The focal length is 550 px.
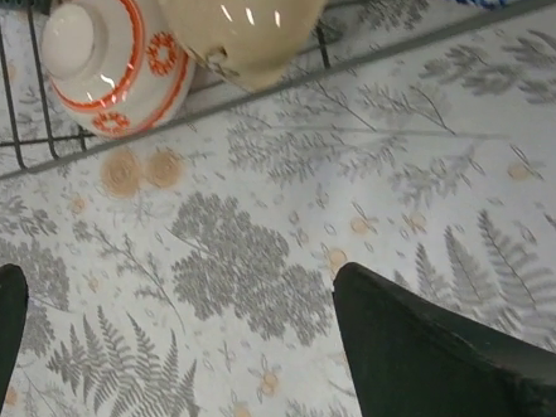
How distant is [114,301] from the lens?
0.421 metres

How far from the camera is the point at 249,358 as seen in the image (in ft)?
1.235

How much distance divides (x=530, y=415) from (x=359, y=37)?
0.293m

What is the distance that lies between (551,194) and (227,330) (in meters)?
0.211

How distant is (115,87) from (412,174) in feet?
0.602

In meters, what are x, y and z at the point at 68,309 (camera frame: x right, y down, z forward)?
(-0.177, 0.086, 0.441)

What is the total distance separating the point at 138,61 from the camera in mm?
323

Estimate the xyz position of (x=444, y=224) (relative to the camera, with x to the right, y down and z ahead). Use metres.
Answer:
(0.091, 0.009, 0.324)

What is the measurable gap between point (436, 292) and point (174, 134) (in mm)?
202

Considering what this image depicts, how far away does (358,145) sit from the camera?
33.9cm

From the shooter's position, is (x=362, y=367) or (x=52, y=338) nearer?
(x=362, y=367)

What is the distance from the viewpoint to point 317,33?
0.343 m

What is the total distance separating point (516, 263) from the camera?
0.311 m

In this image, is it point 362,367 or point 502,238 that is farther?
point 502,238

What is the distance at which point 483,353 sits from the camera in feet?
0.293

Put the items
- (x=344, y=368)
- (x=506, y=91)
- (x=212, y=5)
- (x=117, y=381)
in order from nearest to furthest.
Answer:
(x=212, y=5), (x=506, y=91), (x=344, y=368), (x=117, y=381)

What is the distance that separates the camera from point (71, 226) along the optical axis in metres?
0.435

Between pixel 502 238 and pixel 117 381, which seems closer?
pixel 502 238

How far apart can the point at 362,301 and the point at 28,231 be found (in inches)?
15.89

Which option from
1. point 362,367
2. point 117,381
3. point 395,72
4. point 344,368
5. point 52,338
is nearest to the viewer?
point 362,367

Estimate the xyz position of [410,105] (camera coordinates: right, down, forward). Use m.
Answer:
(0.073, -0.059, 0.327)

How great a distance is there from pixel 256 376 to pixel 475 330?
0.959ft

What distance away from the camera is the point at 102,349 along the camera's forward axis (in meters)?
0.428
